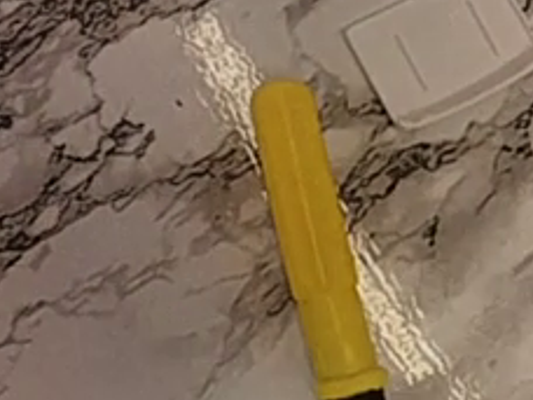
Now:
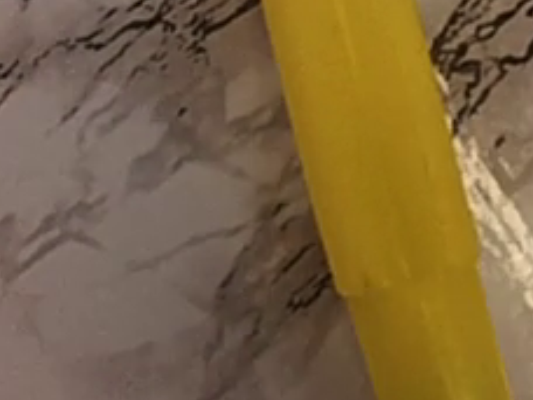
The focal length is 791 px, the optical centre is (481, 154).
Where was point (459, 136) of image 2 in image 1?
[351, 232]
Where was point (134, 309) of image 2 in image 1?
[189, 314]
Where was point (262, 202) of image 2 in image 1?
[256, 262]
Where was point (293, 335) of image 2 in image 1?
[269, 328]
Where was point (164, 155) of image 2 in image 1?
[208, 238]
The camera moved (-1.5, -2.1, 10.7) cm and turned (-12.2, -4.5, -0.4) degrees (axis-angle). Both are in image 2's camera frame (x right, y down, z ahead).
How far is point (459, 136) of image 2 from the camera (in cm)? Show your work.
Same point in image 1: (351, 232)
Lens distortion: small
With the camera's turn undone = (351, 232) rotated by (12.2, 4.5, 0.4) degrees = (414, 62)
Disparity in y = 62 - 136 = -74 px
Pixels from centre = 62 - 154 = -92 px
Depth = (focal length * move down - pixels from centre * move ahead) / disparity = (791 * (-2.1) - (-92) * 10.7) / (-74) = (-1661.1 - (-984.4)) / (-74) = -676.7 / (-74) = 9.1 cm
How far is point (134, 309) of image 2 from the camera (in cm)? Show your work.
Same point in image 1: (189, 314)
Lens distortion: too large to triangulate
Estimated depth ~ 9.5 cm
